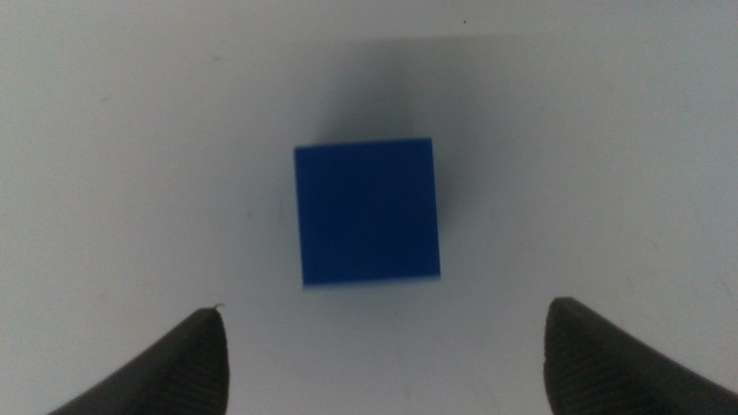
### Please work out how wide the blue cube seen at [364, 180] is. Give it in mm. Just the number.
51

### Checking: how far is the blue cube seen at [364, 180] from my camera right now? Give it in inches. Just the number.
7.5

